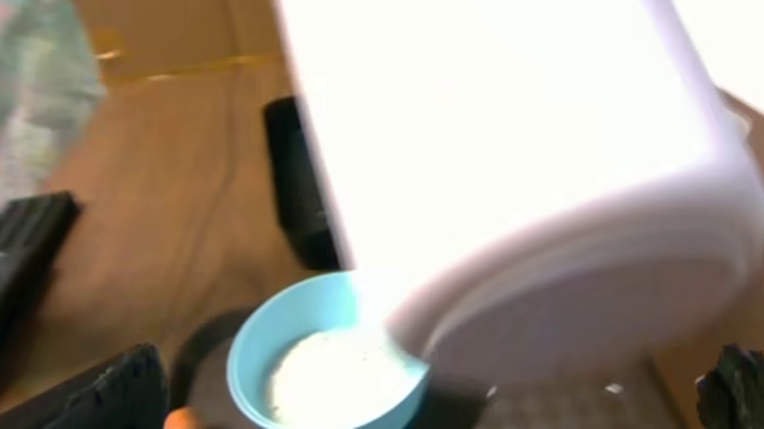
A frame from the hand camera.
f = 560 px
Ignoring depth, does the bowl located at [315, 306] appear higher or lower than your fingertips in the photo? In the photo, the bowl located at [315, 306] appears higher than the fingertips.
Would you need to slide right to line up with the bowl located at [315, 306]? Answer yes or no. No
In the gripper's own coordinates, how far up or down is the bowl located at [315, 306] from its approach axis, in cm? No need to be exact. You'd move 16 cm down.
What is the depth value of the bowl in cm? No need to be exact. Looks like 38 cm.
